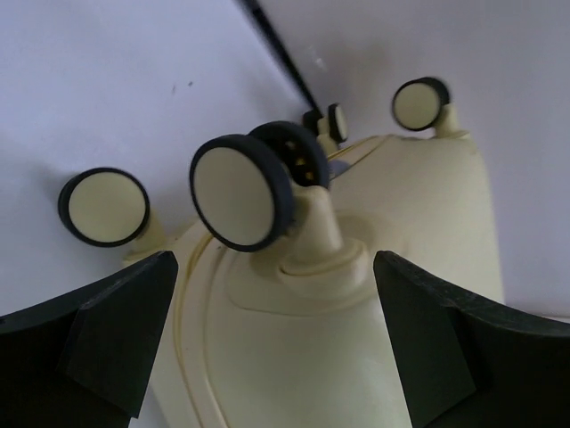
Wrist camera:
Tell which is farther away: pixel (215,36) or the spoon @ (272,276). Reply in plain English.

I can't find the spoon in this picture.

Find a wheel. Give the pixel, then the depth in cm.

(241,191), 15.8 centimeters

